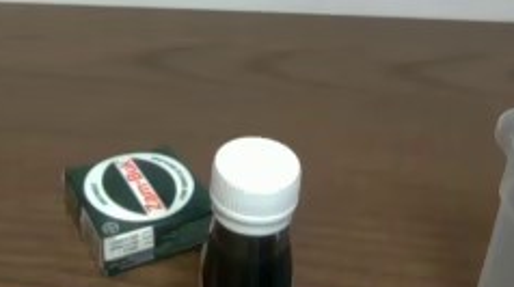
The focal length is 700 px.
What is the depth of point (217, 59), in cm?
54.2
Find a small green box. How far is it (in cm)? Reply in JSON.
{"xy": [137, 195], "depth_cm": 35.2}
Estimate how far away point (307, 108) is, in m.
0.484
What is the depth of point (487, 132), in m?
0.468
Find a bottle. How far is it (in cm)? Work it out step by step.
Pixel: (258, 173)
Edge pixels: (202, 277), (291, 284)
Size in the image = √((291 − 202)² + (284 − 277)²) = 89 px
True size ≈ 3.1 cm
Distance = focal length × true size / size in the image = 700 × 3.1 / 89 = 24.4 cm
